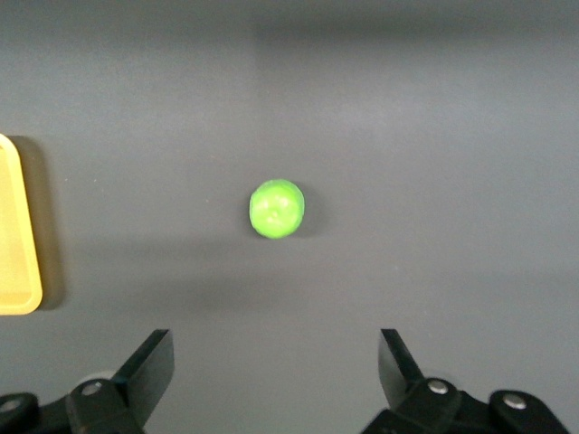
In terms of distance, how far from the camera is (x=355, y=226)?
50.4 cm

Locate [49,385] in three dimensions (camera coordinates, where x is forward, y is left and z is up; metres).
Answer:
(0.564, 0.394, -0.272)

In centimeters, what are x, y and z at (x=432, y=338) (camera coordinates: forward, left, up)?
(53.5, -21.7, -18.5)

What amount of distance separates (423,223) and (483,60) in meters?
0.231

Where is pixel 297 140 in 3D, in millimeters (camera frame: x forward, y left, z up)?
(483, -7, 107)

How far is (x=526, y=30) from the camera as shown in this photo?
0.452 m

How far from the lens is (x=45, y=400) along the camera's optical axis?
1.866ft

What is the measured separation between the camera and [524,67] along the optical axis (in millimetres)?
460

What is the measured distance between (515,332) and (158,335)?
56.8 centimetres

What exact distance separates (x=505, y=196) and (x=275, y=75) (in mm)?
363

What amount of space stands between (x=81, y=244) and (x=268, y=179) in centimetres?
29.6

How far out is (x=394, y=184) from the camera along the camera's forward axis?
492mm

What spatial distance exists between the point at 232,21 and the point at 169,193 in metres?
0.247

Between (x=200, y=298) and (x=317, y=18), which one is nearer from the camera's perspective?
(x=317, y=18)

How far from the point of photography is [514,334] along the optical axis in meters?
0.532

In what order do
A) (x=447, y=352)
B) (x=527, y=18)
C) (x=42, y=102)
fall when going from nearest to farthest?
(x=527, y=18), (x=42, y=102), (x=447, y=352)

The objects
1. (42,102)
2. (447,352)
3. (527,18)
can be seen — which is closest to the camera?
(527,18)

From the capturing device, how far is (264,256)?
20.31 inches

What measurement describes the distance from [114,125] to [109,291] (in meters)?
0.248

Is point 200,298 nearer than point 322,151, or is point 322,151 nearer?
point 322,151

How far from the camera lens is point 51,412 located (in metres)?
0.102

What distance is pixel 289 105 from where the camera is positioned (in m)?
0.475
